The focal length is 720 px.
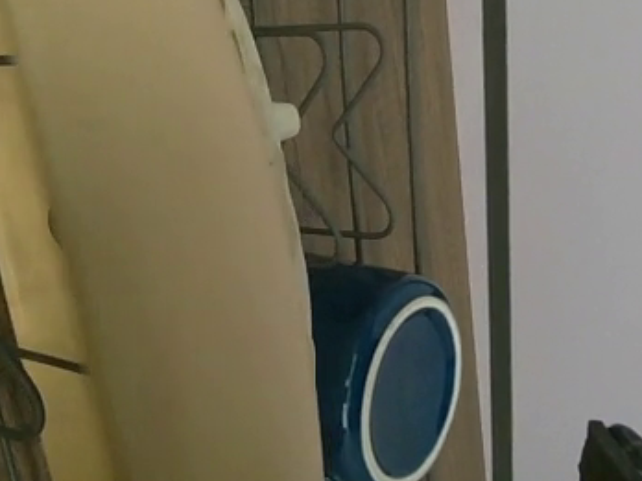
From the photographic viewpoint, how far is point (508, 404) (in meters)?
0.55

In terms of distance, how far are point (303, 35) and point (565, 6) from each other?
0.569ft

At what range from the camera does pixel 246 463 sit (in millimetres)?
70

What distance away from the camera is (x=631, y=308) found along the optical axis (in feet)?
1.50

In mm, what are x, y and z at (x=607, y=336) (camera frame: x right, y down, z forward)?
(196, 66, 477)

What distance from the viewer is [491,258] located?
51.1 cm

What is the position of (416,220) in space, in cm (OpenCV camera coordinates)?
(5.9, -1.3, 44.1)

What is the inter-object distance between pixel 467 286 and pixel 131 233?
1.586 ft

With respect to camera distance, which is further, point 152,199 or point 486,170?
point 486,170

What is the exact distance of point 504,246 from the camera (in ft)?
1.65

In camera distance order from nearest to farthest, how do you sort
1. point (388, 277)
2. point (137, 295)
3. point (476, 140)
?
point (137, 295)
point (388, 277)
point (476, 140)

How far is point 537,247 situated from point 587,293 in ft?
0.15

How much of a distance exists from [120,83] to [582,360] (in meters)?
0.49

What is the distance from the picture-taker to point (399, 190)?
0.44 metres

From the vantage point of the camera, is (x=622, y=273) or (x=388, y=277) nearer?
(x=388, y=277)

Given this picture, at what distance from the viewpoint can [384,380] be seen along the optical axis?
0.792ft

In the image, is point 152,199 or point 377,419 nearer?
point 152,199

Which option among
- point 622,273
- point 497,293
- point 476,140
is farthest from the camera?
point 497,293

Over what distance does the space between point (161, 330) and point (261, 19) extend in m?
0.28

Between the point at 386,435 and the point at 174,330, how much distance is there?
0.635 feet

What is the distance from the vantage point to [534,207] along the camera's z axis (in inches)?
18.73

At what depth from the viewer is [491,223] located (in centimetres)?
50.1

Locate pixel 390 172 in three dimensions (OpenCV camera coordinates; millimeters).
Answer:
(42, -41, 427)
